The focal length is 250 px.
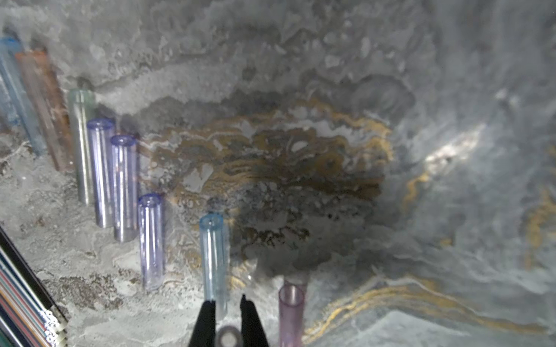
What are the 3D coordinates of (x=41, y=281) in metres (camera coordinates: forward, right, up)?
(0.157, -0.174, -0.075)

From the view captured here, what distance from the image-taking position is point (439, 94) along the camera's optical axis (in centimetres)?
7.1

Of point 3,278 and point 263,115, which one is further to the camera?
point 3,278

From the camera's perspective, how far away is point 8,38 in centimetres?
8.7

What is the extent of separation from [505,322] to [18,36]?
0.665ft

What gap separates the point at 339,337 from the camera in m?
0.109

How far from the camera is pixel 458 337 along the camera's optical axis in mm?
96

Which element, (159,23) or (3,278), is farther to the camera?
(3,278)

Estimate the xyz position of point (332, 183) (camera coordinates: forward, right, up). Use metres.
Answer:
(0.084, 0.016, -0.003)

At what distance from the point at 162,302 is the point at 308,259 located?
8.9 centimetres

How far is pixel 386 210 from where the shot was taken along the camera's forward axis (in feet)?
0.277

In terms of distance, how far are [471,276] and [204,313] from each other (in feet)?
0.276

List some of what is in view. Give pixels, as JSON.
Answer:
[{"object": "clear cap", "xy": [227, 338]}]

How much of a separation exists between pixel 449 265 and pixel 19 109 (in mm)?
185

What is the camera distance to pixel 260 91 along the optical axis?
0.256ft

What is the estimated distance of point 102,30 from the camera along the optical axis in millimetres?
80

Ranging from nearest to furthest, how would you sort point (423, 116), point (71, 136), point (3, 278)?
point (423, 116) → point (71, 136) → point (3, 278)

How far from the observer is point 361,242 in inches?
3.55
